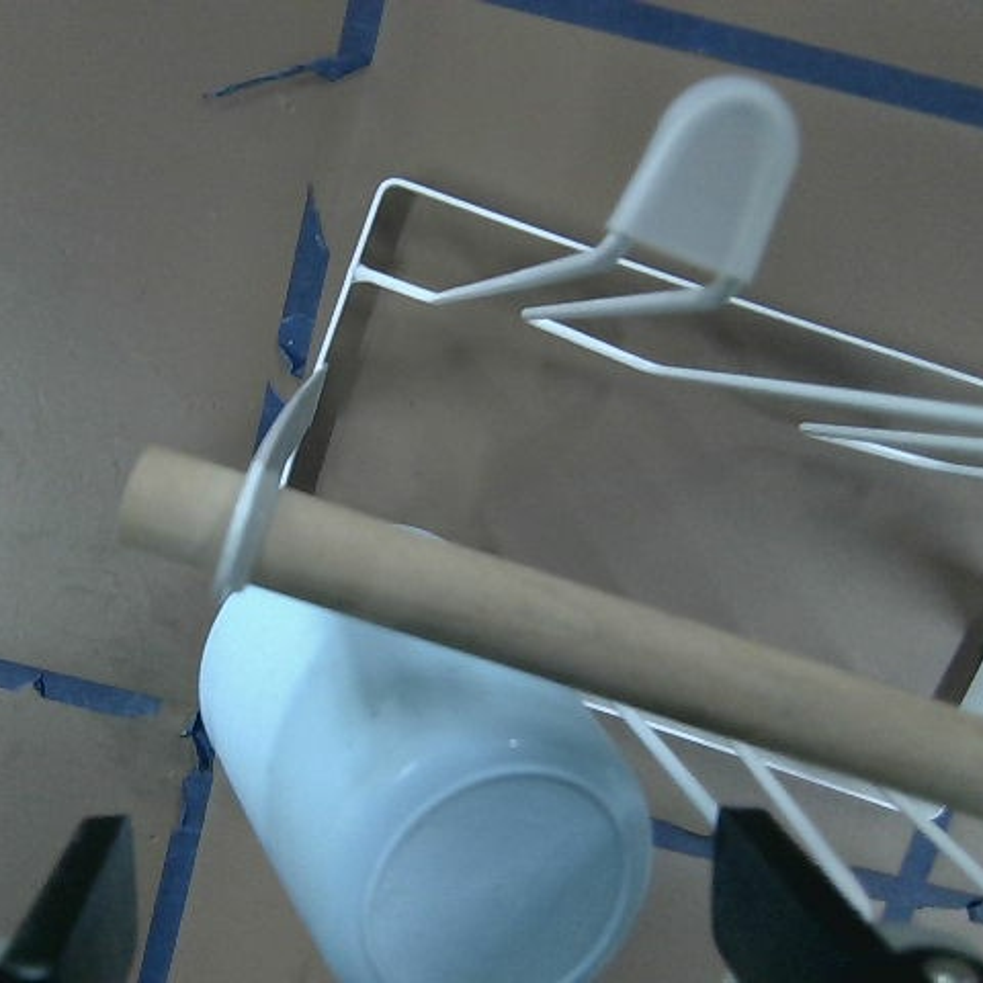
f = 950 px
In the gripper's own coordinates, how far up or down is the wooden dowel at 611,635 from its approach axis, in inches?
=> 1.7 inches up
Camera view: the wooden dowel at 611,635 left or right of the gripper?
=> right
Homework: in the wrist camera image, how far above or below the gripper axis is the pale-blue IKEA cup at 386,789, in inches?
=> 0.6 inches up
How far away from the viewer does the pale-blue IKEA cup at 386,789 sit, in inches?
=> 5.7 inches
